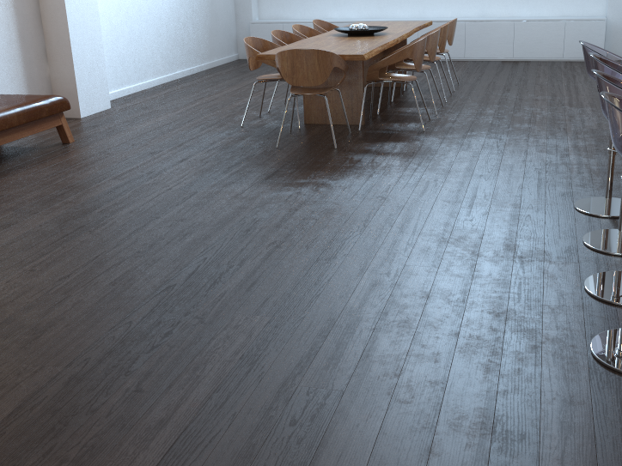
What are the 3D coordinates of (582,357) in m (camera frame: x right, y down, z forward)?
(1.06, 0.49, 2.93)

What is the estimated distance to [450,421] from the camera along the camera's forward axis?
2.57 meters

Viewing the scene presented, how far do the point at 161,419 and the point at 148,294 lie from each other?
3.65 feet

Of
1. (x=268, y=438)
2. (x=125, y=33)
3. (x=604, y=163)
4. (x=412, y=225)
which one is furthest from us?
(x=125, y=33)

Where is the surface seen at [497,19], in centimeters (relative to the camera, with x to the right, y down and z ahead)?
(283, -324, 1138)

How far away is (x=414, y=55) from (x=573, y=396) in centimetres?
465

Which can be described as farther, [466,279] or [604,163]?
[604,163]

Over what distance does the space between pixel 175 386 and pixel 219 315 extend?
0.61 metres

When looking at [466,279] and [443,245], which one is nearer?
[466,279]

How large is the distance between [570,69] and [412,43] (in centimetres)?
416

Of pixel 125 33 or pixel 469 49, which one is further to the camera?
pixel 469 49

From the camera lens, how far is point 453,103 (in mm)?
8266

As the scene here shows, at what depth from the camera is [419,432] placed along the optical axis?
2.52m

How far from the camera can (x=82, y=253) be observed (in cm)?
428

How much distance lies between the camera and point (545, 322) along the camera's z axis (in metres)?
3.23

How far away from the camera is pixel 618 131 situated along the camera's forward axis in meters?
2.59

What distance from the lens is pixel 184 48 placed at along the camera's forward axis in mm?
11030

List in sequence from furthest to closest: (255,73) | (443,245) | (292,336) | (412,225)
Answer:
1. (255,73)
2. (412,225)
3. (443,245)
4. (292,336)

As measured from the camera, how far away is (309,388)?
2819 millimetres

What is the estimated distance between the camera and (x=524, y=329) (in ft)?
10.4

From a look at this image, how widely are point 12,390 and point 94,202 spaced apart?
8.08 ft

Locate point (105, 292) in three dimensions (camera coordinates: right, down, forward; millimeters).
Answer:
(-996, 287, 3750)

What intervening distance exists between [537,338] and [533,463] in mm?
846
